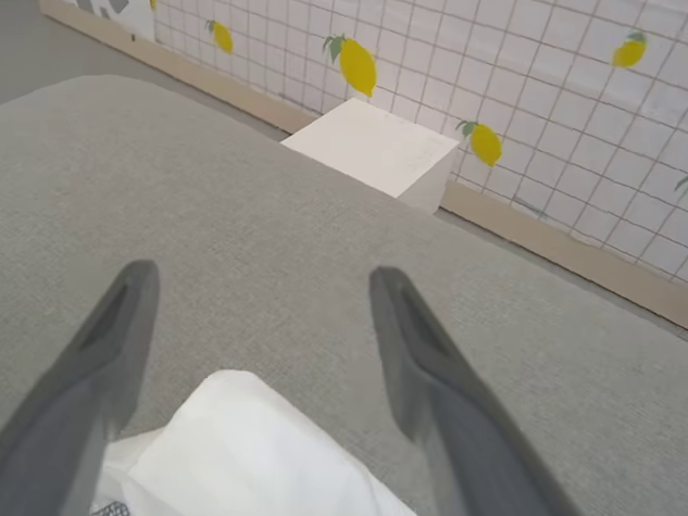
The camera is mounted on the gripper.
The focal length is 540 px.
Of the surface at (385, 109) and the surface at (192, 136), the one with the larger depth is the surface at (385, 109).
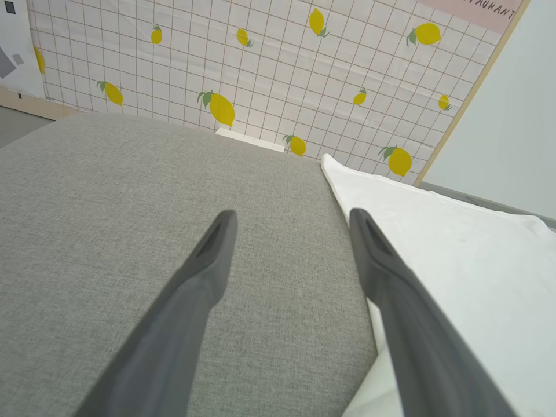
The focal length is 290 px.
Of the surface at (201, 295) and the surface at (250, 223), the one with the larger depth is the surface at (250, 223).
